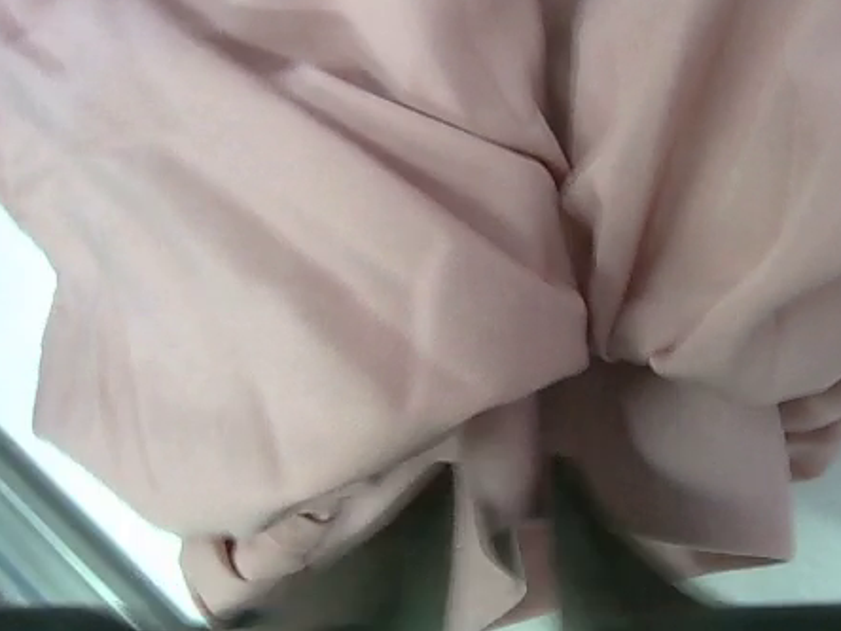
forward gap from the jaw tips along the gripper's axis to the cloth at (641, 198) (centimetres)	2.9
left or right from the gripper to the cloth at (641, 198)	right
